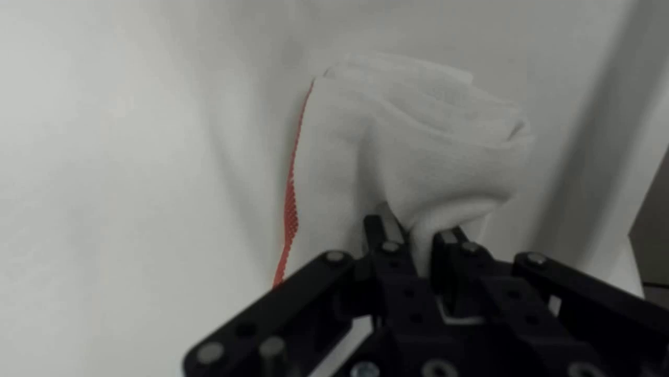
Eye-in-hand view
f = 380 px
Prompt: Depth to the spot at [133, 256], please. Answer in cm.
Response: 21.6 centimeters

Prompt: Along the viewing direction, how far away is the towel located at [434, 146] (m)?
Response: 0.140 meters

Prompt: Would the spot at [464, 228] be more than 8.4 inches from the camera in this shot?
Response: No

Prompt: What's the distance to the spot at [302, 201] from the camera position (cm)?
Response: 17.1 centimeters

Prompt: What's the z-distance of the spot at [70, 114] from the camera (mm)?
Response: 211 millimeters

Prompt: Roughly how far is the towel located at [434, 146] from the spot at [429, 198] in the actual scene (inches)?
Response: 0.8 inches

